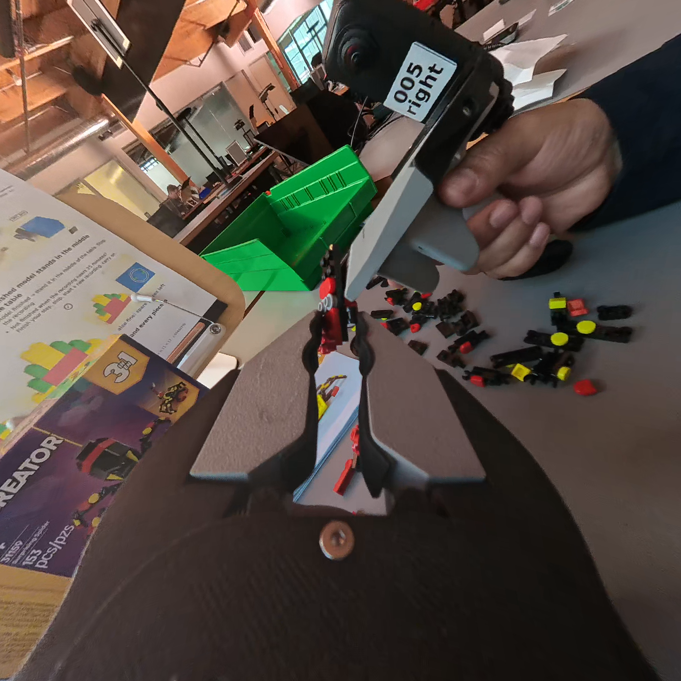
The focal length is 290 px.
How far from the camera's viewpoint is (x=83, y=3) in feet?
5.08

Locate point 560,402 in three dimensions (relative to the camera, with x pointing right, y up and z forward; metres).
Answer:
(0.119, -0.033, 0.154)

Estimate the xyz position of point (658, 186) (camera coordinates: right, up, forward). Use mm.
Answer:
(208, 100, 186)

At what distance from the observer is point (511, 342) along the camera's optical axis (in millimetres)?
192

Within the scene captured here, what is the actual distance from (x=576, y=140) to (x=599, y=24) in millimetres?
436

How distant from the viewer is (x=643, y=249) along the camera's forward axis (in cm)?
18.2

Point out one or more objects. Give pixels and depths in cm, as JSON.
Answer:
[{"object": "lego box", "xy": [66, 460], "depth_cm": 19.0}]

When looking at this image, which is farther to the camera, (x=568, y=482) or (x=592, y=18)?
(x=592, y=18)

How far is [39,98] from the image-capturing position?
14.753ft

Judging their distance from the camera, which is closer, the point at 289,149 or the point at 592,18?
the point at 592,18

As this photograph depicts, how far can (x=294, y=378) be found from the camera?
0.09 meters

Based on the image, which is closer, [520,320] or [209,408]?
[209,408]

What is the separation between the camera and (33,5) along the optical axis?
3544 millimetres

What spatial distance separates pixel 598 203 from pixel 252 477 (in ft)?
0.79

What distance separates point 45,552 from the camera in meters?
0.18

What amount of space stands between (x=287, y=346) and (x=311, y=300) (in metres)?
0.30

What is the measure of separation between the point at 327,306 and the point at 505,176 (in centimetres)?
12.2

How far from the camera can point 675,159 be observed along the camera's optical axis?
0.578 feet
